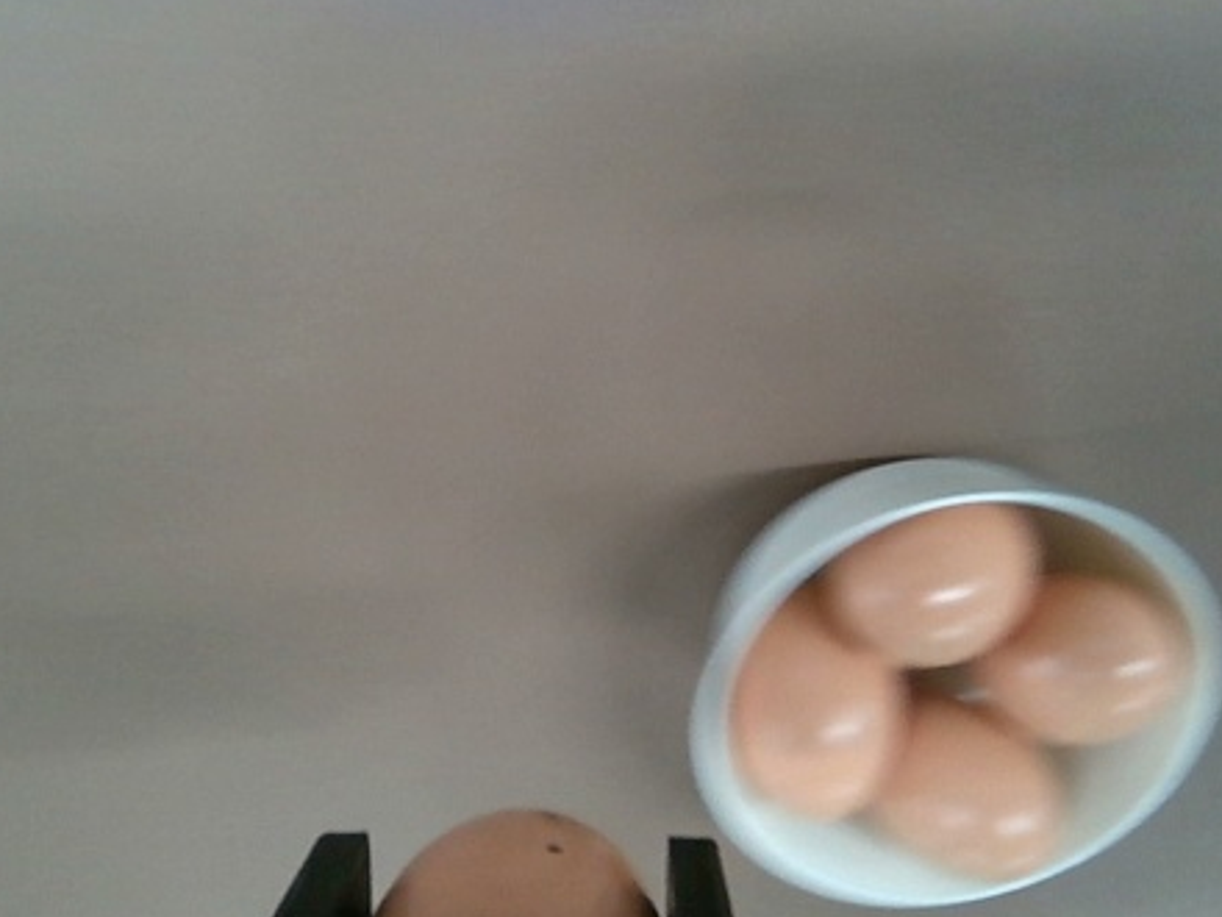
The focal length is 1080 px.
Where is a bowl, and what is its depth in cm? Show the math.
Location: (1120, 779)
Edges: (714, 631), (1199, 752)
Apparent size = sqrt((1199 - 714)^2 + (752 - 631)^2) = 500 px
Actual size: about 12.5 cm
Distance = focal length * actual size / apparent size = 1080 * 12.5 / 500 = 27.0 cm
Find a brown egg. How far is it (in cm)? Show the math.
Location: (1095, 659)
Edges: (1030, 733), (1146, 598)
Apparent size = sqrt((1146 - 1030)^2 + (733 - 598)^2) = 178 px
Actual size: about 4.1 cm
Distance = focal length * actual size / apparent size = 1080 * 4.1 / 178 = 24.9 cm
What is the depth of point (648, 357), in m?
0.258
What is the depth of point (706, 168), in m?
0.239
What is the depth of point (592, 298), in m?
0.251
